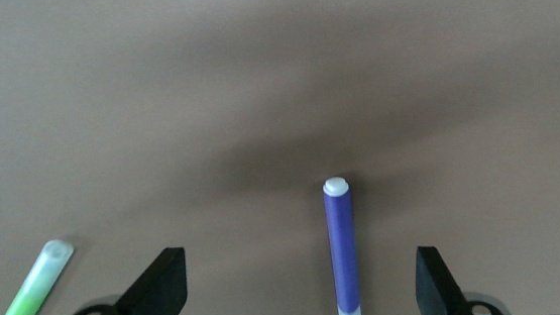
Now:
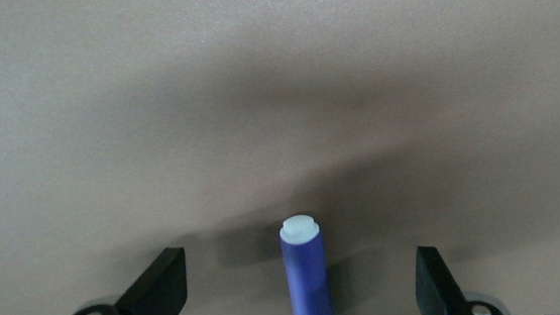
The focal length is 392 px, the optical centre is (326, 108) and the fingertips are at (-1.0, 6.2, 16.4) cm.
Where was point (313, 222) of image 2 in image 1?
[345, 182]
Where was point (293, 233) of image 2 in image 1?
[332, 190]
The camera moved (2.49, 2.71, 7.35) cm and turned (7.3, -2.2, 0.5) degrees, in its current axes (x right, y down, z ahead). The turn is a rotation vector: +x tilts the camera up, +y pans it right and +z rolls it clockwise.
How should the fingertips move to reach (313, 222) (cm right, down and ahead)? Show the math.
Same point in image 1: (345, 182)
Lens distortion: small
With the camera's turn undone = (345, 182) rotated by (-7.3, 2.2, -0.5) degrees = (362, 235)
Shift in x = 362 - 313 = 49 px
Pixels from centre = 362 - 326 = 36 px
Depth = (focal length · move right - pixels from centre · move ahead) / shift = (392 · 2.49 - 36 · 7.35) / 49 = (976.08 - 264.6) / 49 = 711.48 / 49 = 14.5 cm
Right of the camera = (x - centre x) · depth / focal length = (313 - 326) · 14.5 / 392 = -0.5 cm
Down from the camera = (y - centre y) · depth / focal length = (222 - 108) · 14.5 / 392 = 4.2 cm
From the fingertips = (right, down, depth) - fingertips = (-0.5, 4.2, 14.5) - (-1.0, 6.2, 16.4) = (0.5, -2.0, -1.9) cm
Would closing now pinch that exact spot? no
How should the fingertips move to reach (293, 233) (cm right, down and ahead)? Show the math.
Same point in image 1: (332, 190)
Lens distortion: small
With the camera's turn undone = (332, 190) rotated by (-7.3, 2.2, -0.5) degrees = (349, 244)
Shift in x = 349 - 293 = 56 px
Pixels from centre = 349 - 326 = 23 px
Depth = (focal length · move right - pixels from centre · move ahead) / shift = (392 · 2.49 - 23 · 7.35) / 56 = (976.08 - 169.05) / 56 = 807.03 / 56 = 14.4 cm
Right of the camera = (x - centre x) · depth / focal length = (293 - 326) · 14.4 / 392 = -1.2 cm
Down from the camera = (y - centre y) · depth / focal length = (233 - 108) · 14.4 / 392 = 4.6 cm
From the fingertips = (right, down, depth) - fingertips = (-1.2, 4.6, 14.4) - (-1.0, 6.2, 16.4) = (-0.2, -1.6, -2.0) cm
Would closing now pinch that exact spot? maybe
